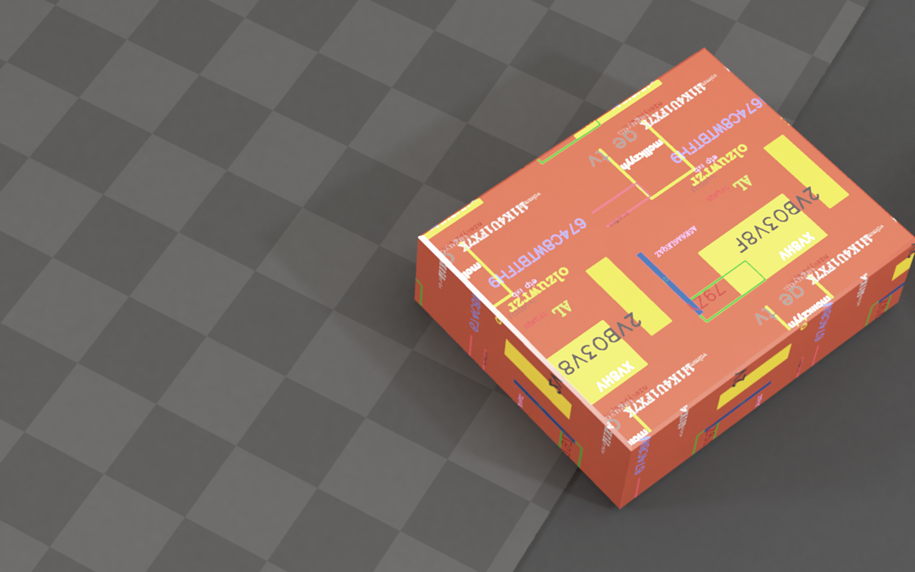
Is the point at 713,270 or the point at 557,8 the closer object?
the point at 713,270

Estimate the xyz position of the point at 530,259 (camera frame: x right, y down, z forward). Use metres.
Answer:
(0.016, -0.006, 0.597)

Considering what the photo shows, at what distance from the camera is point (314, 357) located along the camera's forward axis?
61.2 cm

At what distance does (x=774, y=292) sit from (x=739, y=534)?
0.06 metres

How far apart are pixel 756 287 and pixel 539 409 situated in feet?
0.18

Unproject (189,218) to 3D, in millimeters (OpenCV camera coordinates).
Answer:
(-64, -16, 632)

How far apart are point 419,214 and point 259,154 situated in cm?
4.2

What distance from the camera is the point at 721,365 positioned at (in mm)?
584

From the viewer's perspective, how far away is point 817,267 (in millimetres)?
600

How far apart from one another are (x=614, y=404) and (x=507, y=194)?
0.197 ft

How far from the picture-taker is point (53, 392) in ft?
1.98

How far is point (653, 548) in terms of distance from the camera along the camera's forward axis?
1.933ft

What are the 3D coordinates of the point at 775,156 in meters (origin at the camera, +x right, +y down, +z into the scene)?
(0.074, -0.030, 0.617)

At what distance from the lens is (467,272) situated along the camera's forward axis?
0.59 m

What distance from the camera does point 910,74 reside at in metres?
0.67

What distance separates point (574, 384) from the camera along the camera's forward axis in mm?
579

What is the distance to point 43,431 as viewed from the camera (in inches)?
23.54

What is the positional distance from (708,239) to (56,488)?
15.7 centimetres

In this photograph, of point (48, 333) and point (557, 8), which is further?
point (557, 8)

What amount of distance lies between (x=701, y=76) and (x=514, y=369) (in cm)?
8.8
